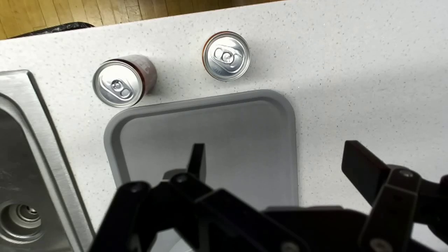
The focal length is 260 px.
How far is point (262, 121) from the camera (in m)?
0.43
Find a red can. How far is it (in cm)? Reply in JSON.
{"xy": [121, 83], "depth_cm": 29.2}
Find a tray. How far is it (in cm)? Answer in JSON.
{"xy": [214, 140], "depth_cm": 43.3}
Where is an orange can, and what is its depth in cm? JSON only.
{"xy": [226, 56], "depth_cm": 29.1}
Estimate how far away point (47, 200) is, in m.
0.43
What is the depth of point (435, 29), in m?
0.42
